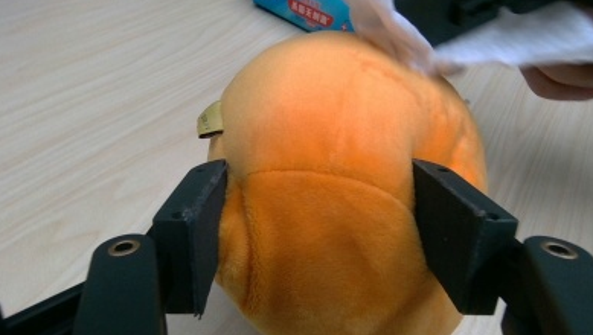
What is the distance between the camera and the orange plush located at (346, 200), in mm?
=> 83 millimetres
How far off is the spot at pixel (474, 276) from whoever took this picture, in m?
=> 0.073 metres
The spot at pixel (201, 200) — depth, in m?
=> 0.074 metres
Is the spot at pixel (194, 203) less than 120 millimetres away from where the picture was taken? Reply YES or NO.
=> YES
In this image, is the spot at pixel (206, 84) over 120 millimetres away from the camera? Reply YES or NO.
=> YES
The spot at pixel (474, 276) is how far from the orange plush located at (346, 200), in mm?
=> 32 millimetres
